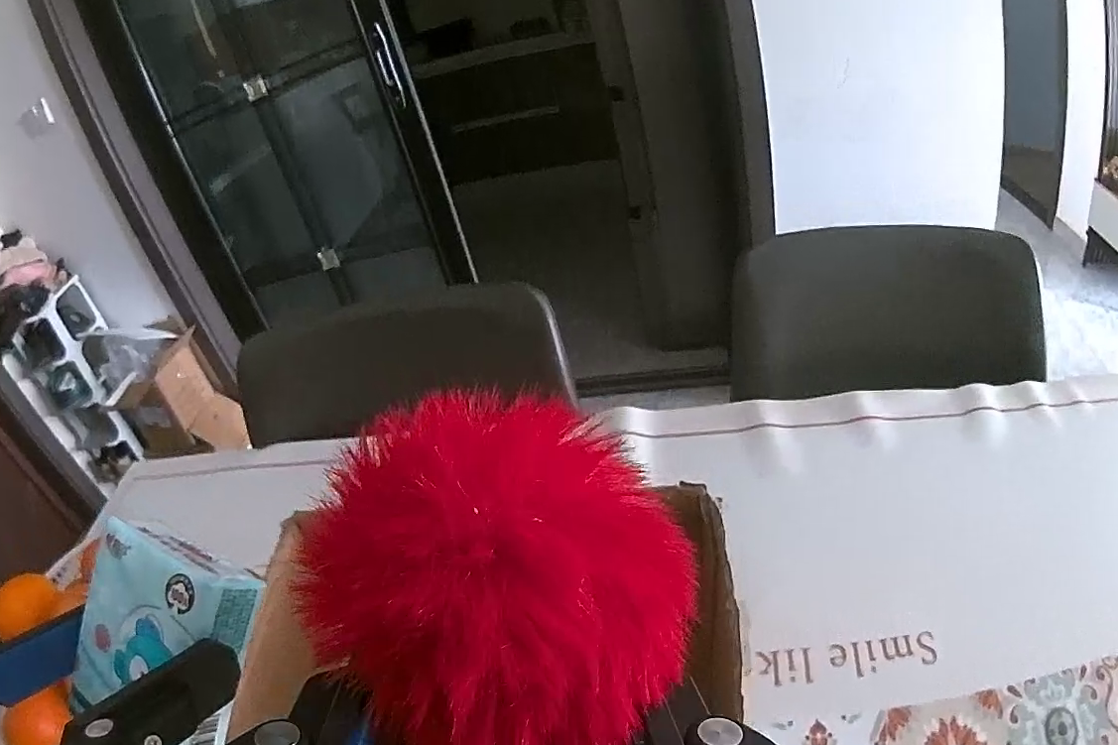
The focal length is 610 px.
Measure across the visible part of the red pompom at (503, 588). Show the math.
Actual size ~ 5.2 cm
Edge pixels: (359, 685), (648, 491)
Apparent size = sqrt((648 - 359)**2 + (685 - 491)**2) = 348 px
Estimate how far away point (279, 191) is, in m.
1.40
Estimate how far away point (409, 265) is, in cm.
151.4
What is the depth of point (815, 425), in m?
0.48
